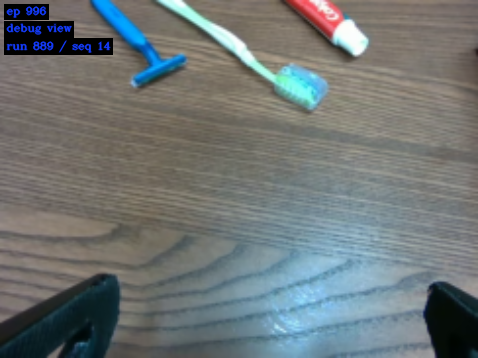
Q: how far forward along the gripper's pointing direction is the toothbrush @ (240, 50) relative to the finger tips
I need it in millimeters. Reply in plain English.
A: Only counting the approach direction, the toothbrush @ (240, 50) is forward of the fingertip plane by 194 mm.
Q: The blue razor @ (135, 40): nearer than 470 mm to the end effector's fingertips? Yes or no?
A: yes
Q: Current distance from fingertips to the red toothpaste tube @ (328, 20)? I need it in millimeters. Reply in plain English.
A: The gap from the gripper tips to the red toothpaste tube @ (328, 20) is around 237 mm.
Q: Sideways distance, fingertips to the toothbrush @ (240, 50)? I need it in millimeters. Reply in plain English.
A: The left/right gap between the gripper fingers and the toothbrush @ (240, 50) measures 23 mm to the left.
